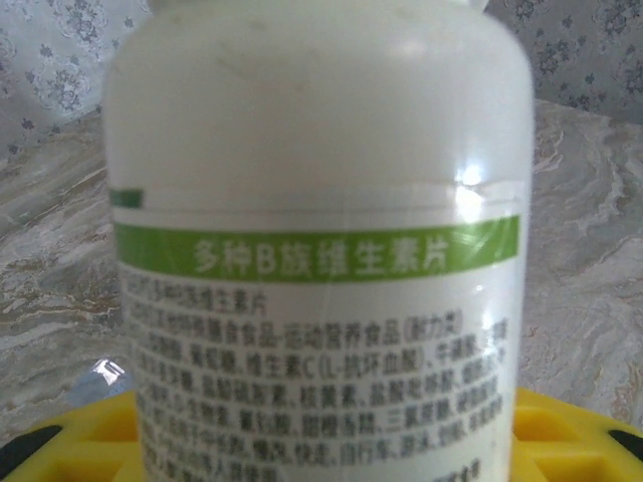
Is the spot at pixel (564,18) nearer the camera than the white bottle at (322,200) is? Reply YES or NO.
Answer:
NO
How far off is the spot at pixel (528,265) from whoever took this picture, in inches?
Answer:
Roughly 13.3in
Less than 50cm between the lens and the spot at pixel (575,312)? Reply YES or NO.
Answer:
YES
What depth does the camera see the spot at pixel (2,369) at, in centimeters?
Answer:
Roughly 26.9cm
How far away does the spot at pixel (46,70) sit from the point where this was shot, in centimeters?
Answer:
Roughly 45.8cm
